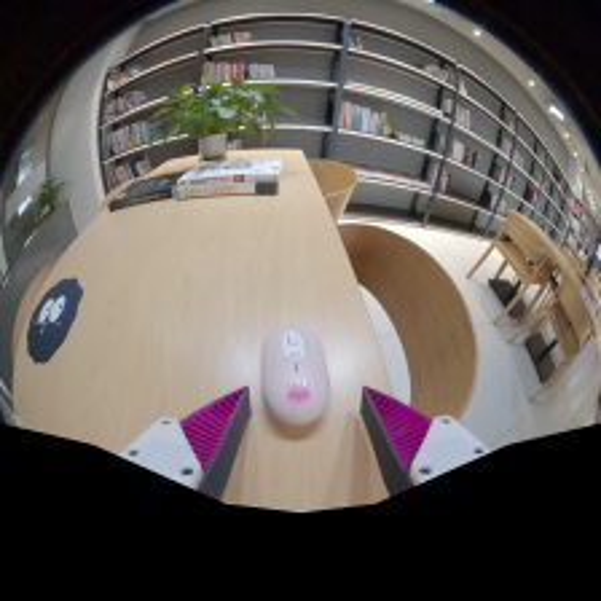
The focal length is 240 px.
Q: Find the distance between the book near (162, 186) and the potted plant near (207, 114). Use inches.
A: 10 in
Q: In the real world, how wide is the mouse (inches)?
A: 2 in
